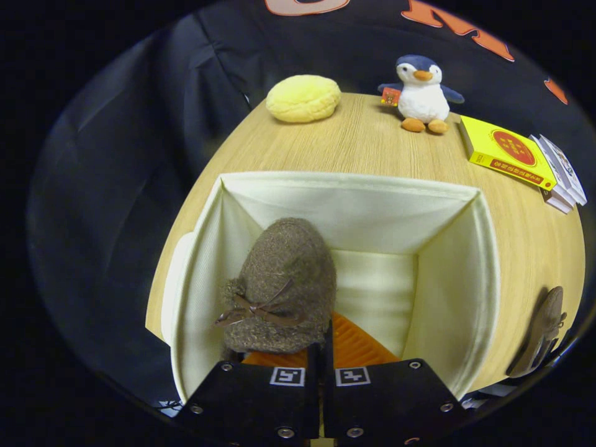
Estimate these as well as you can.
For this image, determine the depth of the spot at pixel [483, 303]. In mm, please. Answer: 75 millimeters.
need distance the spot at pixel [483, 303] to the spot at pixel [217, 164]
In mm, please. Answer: 492 millimeters.
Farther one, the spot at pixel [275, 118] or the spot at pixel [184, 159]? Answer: The spot at pixel [184, 159].
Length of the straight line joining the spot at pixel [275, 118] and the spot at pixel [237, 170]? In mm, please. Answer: 204 millimeters.
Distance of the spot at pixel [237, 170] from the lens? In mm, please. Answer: 388 millimeters.
